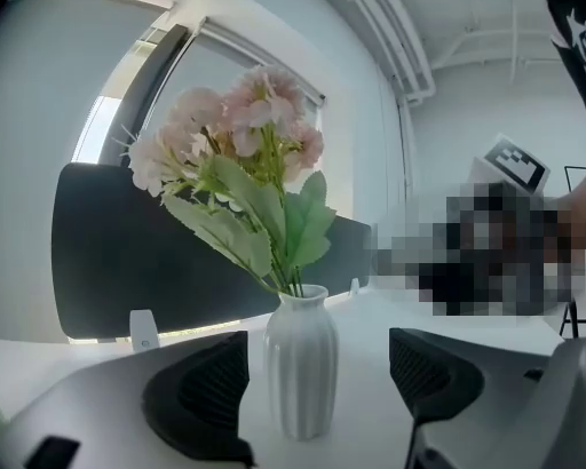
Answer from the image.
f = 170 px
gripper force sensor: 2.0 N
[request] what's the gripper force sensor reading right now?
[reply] the gripper force sensor reads 2.0 N.
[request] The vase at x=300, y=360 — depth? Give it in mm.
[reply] about 96 mm
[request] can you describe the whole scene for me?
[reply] a white vase with pale pink flowers and green leaves stands on a white table between two black gripper fingers. behind it there's a dark panel along the table and a window with a blind. the right side has a pixelated patch, with a black and white square marker just above it.
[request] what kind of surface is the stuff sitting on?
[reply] it's on a plain white tabletop.
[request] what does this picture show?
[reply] a wide-angle view of pale pink flowers in a white ribbed vase, with black gripper fingers on either side of it.
